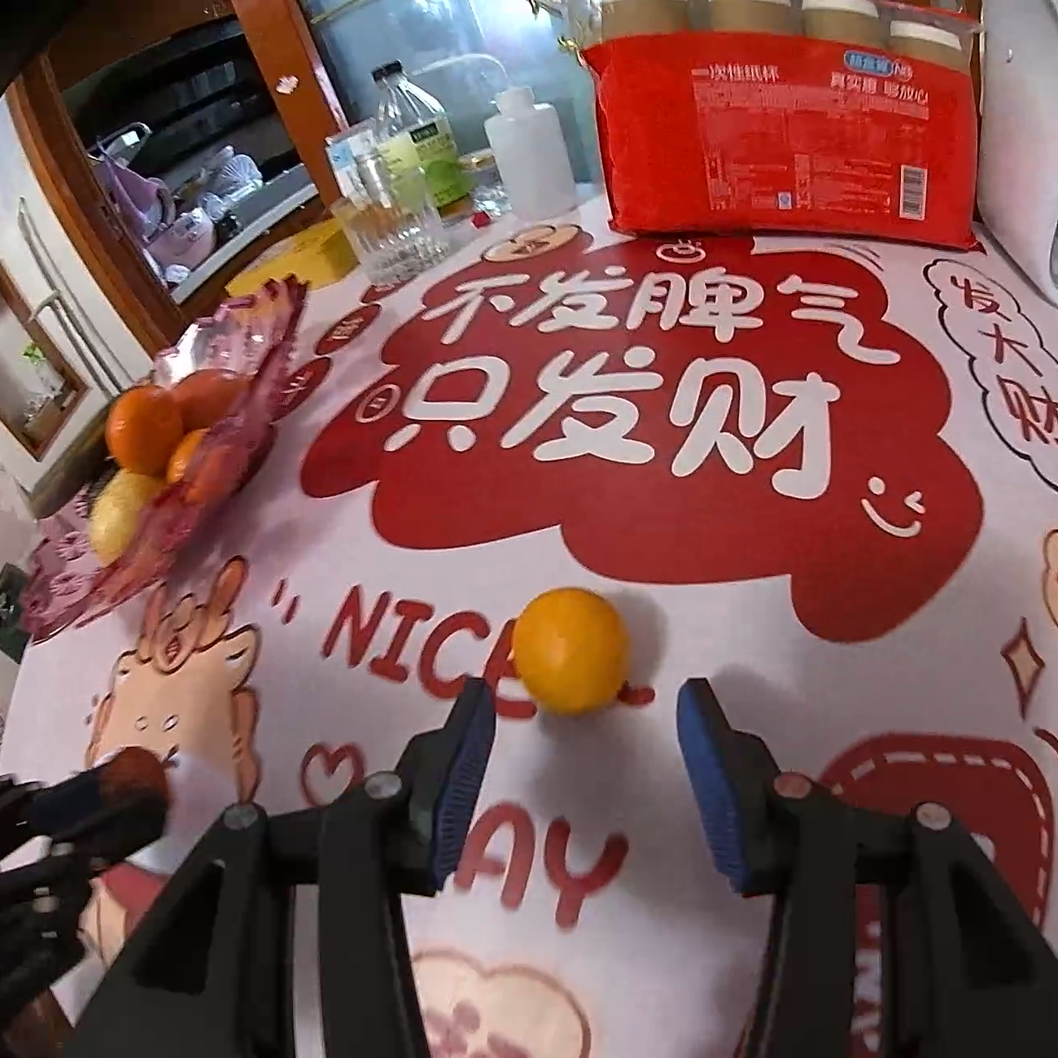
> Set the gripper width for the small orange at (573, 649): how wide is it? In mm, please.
32
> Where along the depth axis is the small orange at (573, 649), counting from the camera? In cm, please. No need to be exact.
12
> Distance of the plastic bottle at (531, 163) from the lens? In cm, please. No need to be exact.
32
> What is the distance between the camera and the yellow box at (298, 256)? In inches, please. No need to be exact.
15
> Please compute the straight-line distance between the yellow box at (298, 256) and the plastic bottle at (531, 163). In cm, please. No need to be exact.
25
